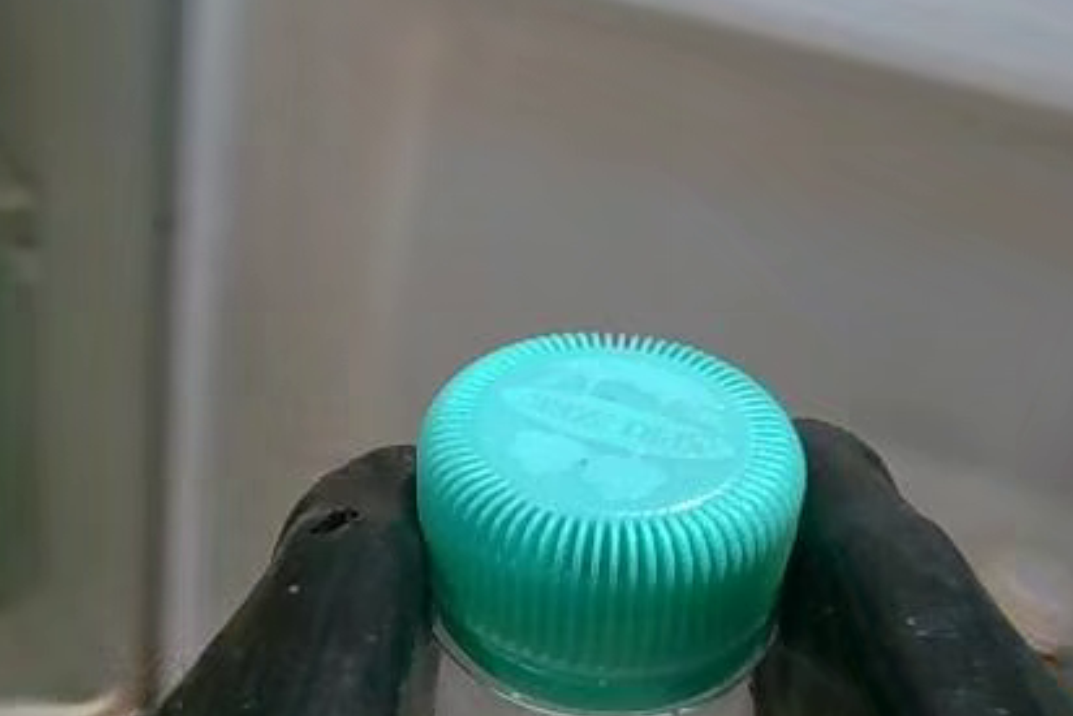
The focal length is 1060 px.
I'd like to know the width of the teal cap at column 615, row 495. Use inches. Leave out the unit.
1.1
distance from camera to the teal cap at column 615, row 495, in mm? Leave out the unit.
77
